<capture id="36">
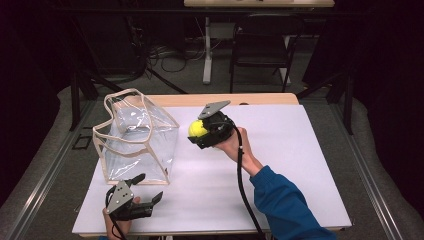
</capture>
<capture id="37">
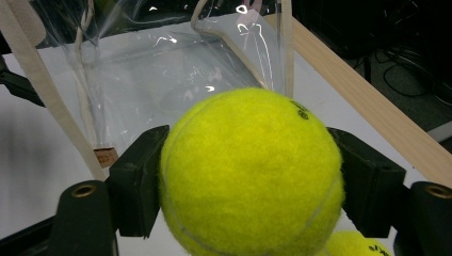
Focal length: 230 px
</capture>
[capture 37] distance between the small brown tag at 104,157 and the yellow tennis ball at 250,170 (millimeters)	195
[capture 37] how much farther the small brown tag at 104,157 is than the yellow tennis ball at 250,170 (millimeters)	152
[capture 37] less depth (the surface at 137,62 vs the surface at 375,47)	surface at 137,62
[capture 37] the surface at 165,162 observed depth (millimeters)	77
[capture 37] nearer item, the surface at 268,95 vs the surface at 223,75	surface at 268,95
